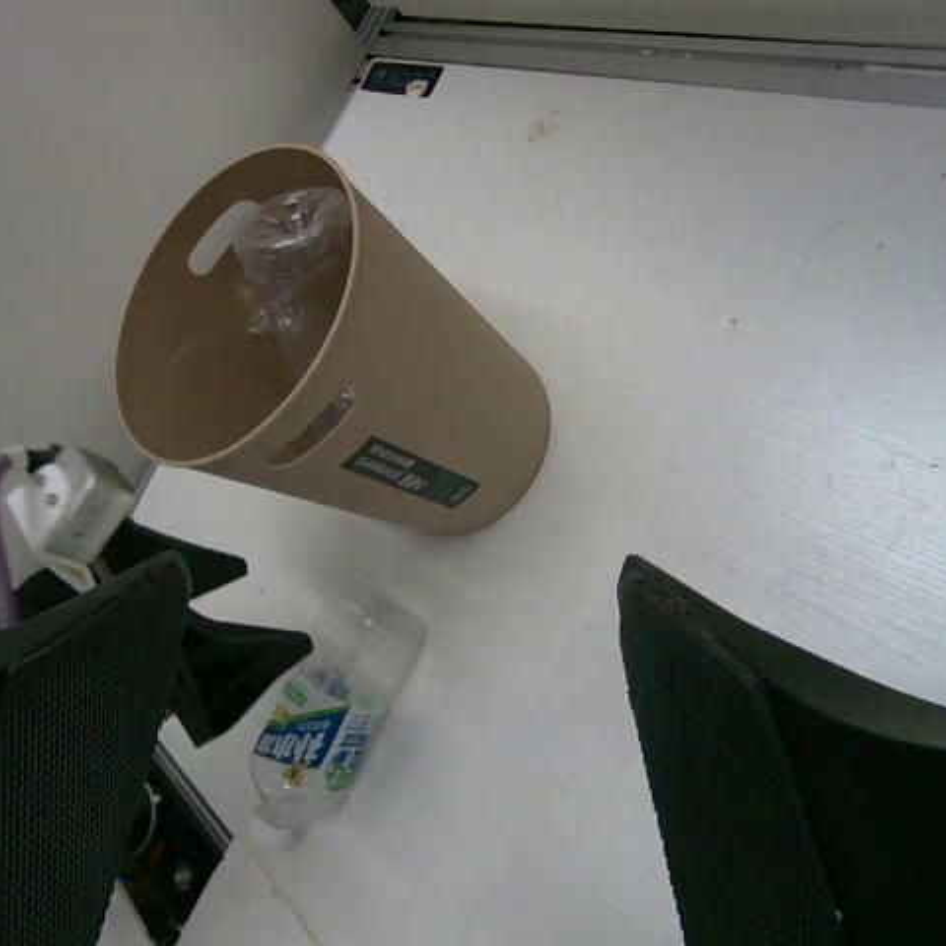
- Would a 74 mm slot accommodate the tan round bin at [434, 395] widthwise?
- Nope.
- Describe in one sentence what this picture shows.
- A tan garbage bin with clear plastic bottles in it stands on a white surface, with a labelled clear plastic bottle lying nearby and dark gripper jaws in the foreground.
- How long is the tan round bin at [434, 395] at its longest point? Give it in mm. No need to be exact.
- 284 mm.
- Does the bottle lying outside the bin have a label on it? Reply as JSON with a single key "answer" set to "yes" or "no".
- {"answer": "yes"}
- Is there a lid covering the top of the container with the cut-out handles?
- No, its top is open.
